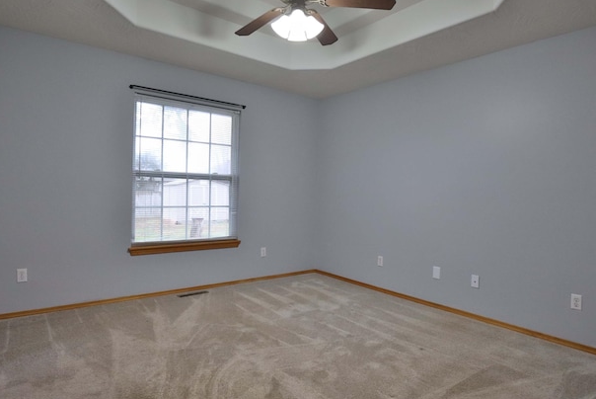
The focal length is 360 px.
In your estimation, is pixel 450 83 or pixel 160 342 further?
pixel 450 83

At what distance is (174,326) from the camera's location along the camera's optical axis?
2.90 meters

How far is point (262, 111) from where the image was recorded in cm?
444

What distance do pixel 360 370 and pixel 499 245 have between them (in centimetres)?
172

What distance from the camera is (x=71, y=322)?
2.93 meters

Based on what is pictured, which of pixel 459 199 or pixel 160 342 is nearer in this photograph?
pixel 160 342

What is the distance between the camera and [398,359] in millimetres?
2385

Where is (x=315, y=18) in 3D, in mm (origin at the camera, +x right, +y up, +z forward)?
(111, 1157, 2319)

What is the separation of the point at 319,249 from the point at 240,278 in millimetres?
1176

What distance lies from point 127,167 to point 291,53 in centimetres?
201

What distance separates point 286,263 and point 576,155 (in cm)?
324

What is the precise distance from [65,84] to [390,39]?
2.87 metres

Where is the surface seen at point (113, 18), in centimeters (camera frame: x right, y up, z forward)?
(-139, 137, 277)

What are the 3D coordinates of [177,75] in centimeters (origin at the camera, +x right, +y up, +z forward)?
(-126, 129, 379)

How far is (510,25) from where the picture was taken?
2612mm

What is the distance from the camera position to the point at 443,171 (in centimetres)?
350

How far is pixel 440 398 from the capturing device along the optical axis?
1935 mm

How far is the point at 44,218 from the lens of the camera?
3.13 m

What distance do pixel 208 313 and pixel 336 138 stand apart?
265cm

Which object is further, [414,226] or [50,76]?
[414,226]

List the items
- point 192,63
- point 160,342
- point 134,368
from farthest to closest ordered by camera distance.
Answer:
point 192,63, point 160,342, point 134,368

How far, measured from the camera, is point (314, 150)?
494 cm

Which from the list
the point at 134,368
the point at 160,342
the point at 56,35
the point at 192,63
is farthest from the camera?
the point at 192,63
